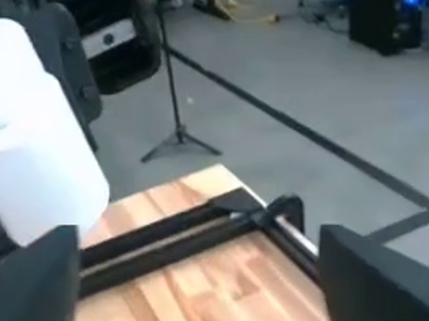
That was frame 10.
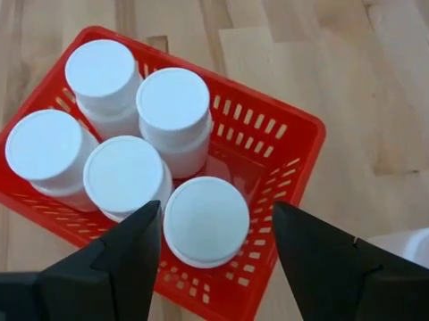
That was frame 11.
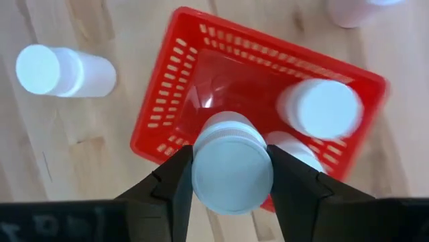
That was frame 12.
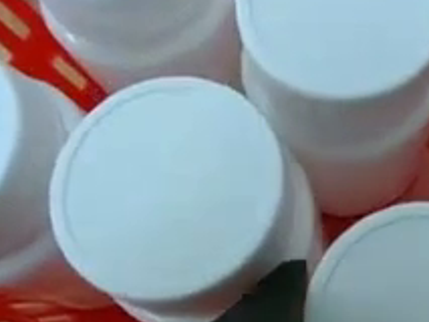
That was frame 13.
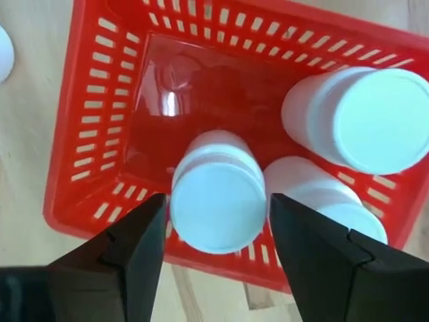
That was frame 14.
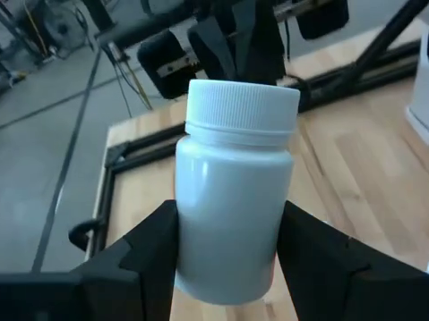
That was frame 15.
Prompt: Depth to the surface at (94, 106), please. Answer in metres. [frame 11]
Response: Roughly 0.14 metres

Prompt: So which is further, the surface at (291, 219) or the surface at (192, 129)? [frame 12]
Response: The surface at (192, 129)

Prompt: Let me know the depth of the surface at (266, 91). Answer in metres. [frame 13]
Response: Roughly 0.11 metres

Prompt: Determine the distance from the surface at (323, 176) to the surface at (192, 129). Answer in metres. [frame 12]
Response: Roughly 0.15 metres

